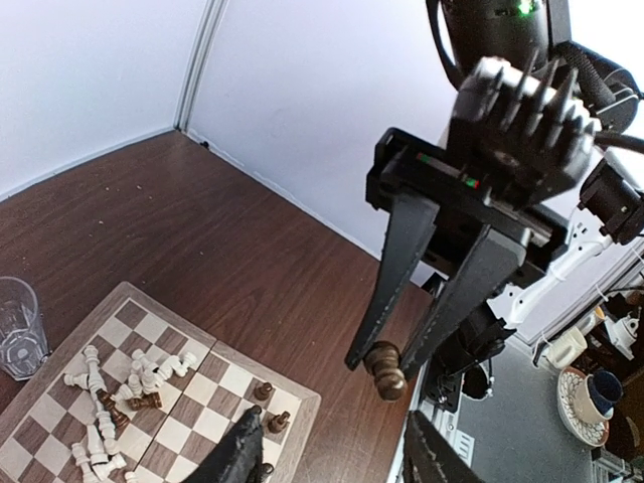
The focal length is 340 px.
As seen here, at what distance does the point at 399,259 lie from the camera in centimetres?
13.4

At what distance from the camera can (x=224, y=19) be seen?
607 mm

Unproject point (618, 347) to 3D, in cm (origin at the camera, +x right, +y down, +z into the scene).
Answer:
(105.3, 35.3, 90.3)

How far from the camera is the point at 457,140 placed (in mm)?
87

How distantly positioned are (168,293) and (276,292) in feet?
0.53

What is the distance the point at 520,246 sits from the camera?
124mm

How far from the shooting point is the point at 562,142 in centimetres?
5.8

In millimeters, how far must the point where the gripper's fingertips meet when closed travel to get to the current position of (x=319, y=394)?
344

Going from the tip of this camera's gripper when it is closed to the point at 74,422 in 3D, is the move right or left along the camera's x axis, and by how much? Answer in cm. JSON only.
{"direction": "left", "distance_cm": 24.8}

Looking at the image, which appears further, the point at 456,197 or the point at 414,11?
the point at 414,11

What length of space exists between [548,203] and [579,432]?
0.47 meters

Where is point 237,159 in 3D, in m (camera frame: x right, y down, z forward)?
(-0.218, -0.214, 0.752)

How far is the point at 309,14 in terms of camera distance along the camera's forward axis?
0.55 m

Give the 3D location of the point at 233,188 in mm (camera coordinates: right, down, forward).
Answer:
(-192, -123, 643)

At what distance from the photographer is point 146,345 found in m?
0.33

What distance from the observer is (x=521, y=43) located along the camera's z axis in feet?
0.42

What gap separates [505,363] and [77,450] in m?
0.71

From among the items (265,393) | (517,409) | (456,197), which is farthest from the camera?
(517,409)

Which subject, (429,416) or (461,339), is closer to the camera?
(429,416)

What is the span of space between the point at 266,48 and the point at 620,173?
2.184 feet

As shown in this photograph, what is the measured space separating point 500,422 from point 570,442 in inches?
8.97

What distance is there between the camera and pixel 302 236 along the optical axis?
0.62 metres

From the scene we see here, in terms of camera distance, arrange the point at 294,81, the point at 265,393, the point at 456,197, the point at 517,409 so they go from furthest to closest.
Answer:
the point at 294,81 > the point at 517,409 > the point at 265,393 > the point at 456,197

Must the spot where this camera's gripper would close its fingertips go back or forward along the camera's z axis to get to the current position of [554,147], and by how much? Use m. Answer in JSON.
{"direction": "back", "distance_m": 0.034}

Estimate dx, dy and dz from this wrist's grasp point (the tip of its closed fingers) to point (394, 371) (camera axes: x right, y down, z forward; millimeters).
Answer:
(23, -7, 29)

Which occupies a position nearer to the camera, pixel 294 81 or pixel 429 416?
pixel 429 416

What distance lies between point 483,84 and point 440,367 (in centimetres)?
53.0
